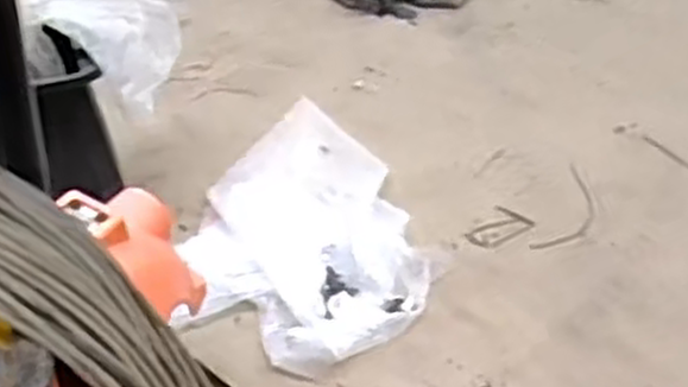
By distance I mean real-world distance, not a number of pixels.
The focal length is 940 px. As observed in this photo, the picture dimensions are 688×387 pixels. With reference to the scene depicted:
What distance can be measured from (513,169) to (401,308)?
0.31 m

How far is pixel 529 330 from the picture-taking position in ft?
3.69

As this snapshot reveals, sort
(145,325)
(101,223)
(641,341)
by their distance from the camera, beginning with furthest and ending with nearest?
(641,341), (101,223), (145,325)

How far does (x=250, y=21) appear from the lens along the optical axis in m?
1.80

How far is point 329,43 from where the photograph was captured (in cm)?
170.0

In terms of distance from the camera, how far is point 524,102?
1.47 meters

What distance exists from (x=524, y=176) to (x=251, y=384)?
1.630 feet

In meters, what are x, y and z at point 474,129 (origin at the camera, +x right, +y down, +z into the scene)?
(0.200, -0.097, 1.444)

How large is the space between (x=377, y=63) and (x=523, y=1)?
0.30 meters

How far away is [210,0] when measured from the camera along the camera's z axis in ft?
6.23

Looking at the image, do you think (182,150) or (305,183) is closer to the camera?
(305,183)

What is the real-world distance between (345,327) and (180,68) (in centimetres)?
73.3

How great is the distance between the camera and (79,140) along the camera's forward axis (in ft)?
3.88

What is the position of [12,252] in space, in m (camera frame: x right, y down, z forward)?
(-0.157, 0.028, 0.448)

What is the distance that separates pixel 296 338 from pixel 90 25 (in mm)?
456

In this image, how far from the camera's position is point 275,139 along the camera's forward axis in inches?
59.42

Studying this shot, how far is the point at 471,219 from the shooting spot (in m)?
1.28

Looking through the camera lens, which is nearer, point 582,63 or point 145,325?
point 145,325

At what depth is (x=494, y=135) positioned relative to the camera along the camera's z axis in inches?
56.13

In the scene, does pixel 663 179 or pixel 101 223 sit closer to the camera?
pixel 101 223

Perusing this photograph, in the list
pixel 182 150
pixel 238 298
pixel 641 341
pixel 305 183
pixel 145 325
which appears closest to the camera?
pixel 145 325

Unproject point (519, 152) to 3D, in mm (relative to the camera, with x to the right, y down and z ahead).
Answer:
(258, -60, 1383)

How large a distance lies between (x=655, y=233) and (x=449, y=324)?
303mm
